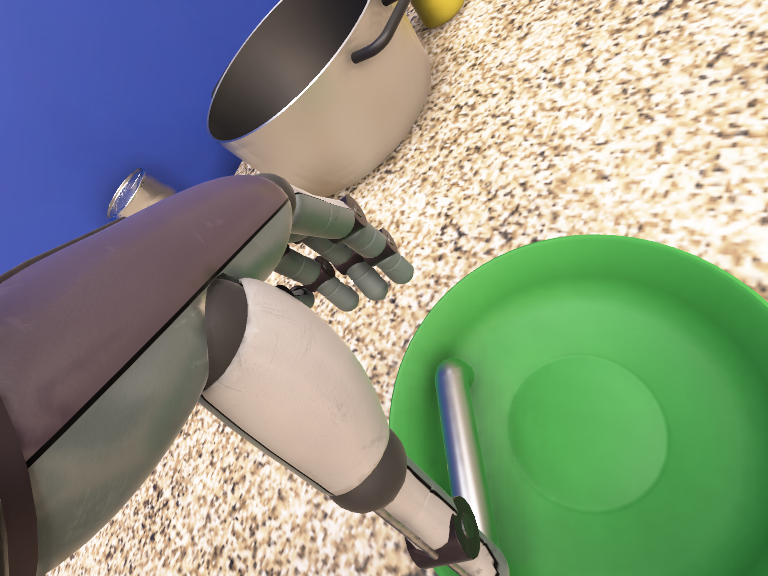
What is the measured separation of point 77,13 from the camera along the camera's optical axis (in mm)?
527

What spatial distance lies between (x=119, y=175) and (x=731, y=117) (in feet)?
2.189

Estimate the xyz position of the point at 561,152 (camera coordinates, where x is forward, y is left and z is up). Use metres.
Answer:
(0.343, -0.143, 0.109)

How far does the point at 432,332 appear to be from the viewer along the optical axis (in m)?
0.282

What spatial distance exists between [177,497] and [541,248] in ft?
1.410

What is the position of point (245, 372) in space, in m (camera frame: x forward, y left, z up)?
(0.080, 0.026, -0.016)

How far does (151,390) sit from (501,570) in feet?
0.414

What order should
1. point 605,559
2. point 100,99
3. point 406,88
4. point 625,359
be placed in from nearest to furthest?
1. point 605,559
2. point 625,359
3. point 406,88
4. point 100,99

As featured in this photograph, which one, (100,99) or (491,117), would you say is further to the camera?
(100,99)

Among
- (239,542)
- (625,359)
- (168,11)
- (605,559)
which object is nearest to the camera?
(605,559)

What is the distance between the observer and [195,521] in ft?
1.338

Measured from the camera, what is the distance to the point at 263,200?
10.9cm

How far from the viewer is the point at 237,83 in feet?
1.866

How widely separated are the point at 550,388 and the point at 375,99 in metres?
0.318

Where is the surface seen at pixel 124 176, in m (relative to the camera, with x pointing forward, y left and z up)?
(0.591, 0.360, 0.154)

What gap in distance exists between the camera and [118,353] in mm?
60

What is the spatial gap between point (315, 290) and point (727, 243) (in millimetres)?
238

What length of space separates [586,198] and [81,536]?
332 mm

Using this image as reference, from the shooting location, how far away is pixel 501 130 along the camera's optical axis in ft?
1.286

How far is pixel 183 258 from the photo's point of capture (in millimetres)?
78

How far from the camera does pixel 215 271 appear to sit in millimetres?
83

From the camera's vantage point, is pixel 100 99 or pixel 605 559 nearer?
pixel 605 559
